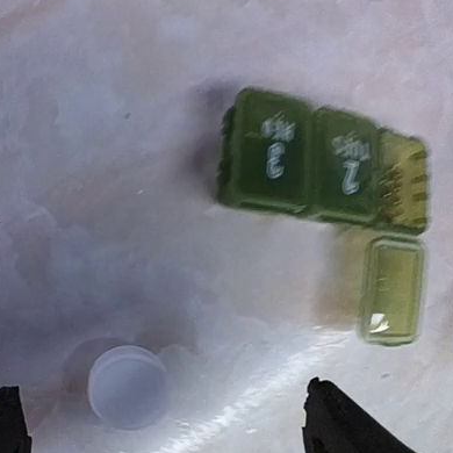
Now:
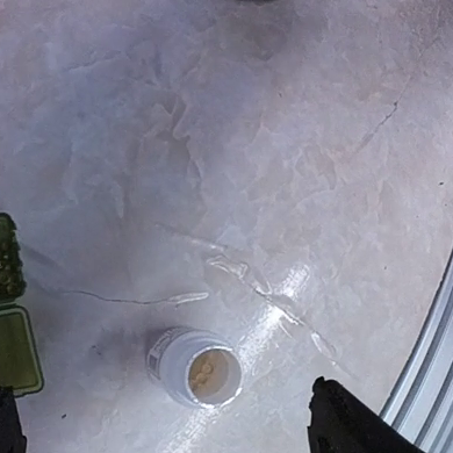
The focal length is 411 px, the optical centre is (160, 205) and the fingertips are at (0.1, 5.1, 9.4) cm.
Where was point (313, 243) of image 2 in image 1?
out of view
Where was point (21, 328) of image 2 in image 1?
[415, 269]
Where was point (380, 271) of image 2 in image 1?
out of view
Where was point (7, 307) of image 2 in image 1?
[410, 241]
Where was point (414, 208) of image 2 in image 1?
out of view
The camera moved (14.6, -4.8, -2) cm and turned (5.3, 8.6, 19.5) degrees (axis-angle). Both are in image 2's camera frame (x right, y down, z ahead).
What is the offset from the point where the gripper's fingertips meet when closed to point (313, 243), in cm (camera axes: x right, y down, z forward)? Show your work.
Same point in image 1: out of view, so can't triangulate
Depth ≈ 23.0 cm
Right of the camera ≈ 9.0 cm
Down from the camera ≈ 2.2 cm
From the fingertips = (right, down, depth) - fingertips = (9.0, 2.2, 23.0) - (0.1, 5.1, 9.4) = (8.9, -2.9, 13.6) cm
Would closing now pinch that exact spot? no
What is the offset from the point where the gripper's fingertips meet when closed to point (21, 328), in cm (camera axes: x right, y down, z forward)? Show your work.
Same point in image 1: (415, 269)
Lens distortion: too large to triangulate
Depth ≈ 17.1 cm
Right of the camera ≈ -6.2 cm
Down from the camera ≈ 5.5 cm
From the fingertips = (right, down, depth) - fingertips = (-6.2, 5.5, 17.1) - (0.1, 5.1, 9.4) = (-6.3, 0.4, 7.7) cm
Would closing now pinch that exact spot? no
